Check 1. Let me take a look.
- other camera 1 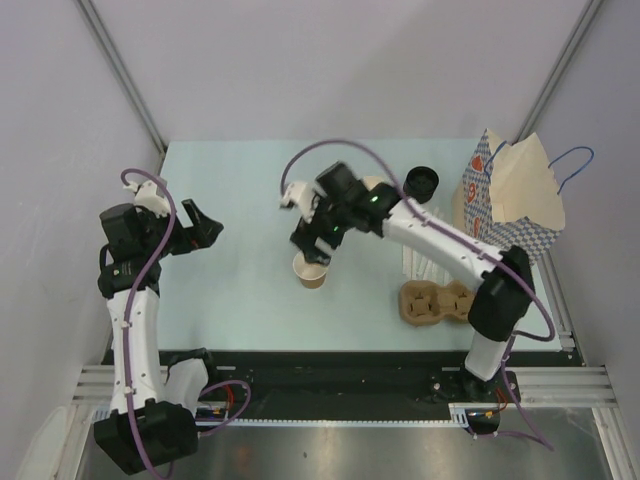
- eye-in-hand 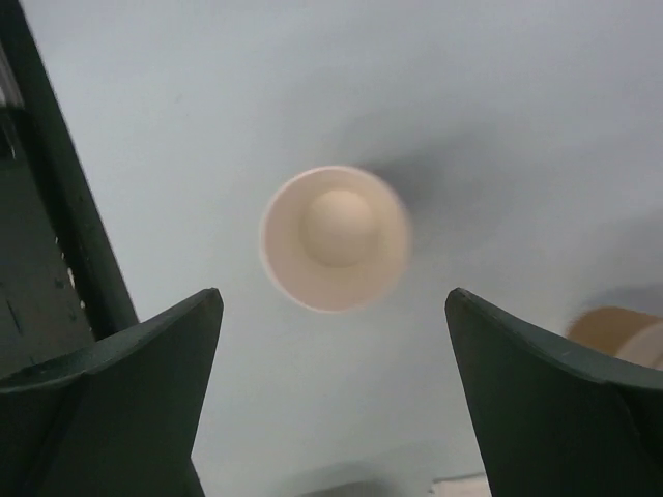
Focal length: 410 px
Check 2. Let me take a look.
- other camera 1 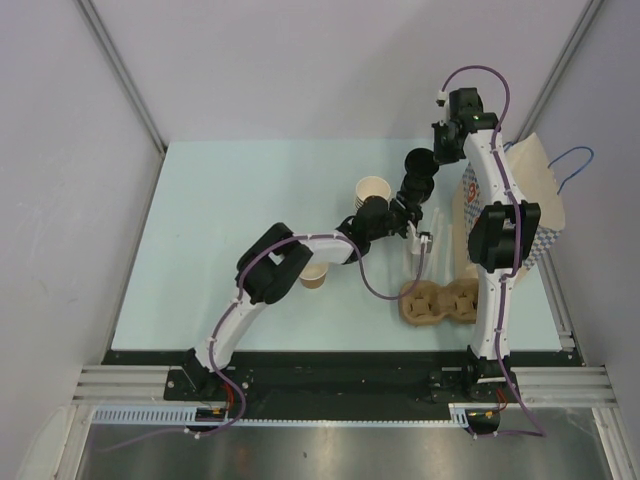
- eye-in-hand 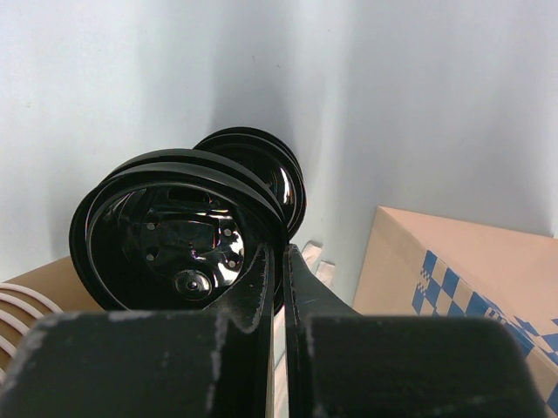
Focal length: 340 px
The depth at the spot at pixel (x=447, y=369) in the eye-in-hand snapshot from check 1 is 0.333 m.
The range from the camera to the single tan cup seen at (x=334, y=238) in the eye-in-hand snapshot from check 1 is 0.322 m.
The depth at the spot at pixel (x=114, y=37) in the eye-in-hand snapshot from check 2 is 0.259 m.
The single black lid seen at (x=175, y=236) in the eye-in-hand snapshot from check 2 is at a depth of 0.150 m.
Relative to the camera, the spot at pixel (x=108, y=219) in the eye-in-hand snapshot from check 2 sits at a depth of 0.138 m.
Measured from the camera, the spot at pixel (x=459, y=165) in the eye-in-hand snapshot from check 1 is 0.310 m away.
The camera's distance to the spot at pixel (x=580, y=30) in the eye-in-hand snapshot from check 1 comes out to 0.292 m.
